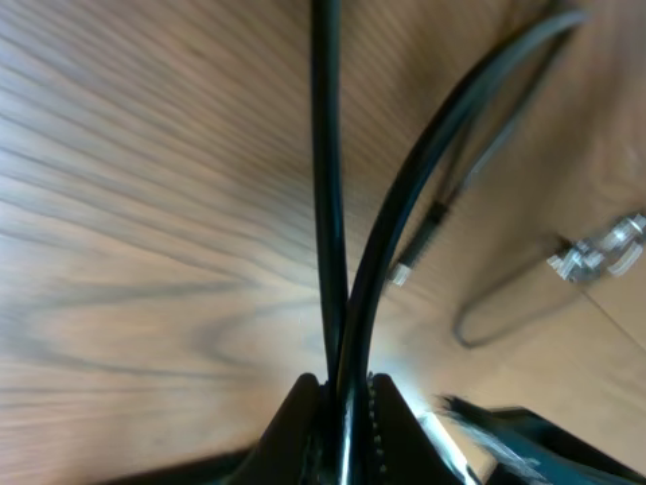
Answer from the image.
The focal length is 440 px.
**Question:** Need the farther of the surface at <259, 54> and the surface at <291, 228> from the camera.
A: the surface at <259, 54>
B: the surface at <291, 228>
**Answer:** B: the surface at <291, 228>

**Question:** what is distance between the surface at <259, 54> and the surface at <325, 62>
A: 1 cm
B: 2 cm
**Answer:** B: 2 cm

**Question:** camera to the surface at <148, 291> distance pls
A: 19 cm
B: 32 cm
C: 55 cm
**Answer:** A: 19 cm

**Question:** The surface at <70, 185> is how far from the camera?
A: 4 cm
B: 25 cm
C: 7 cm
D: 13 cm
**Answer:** D: 13 cm

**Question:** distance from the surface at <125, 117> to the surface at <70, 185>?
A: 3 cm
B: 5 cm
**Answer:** A: 3 cm

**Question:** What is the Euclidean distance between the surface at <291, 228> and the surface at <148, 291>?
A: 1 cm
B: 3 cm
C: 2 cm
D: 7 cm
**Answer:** D: 7 cm

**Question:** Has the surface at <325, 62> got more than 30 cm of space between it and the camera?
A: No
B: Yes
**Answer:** A: No

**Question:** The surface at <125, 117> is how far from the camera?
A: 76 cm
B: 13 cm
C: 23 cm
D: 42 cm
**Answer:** B: 13 cm

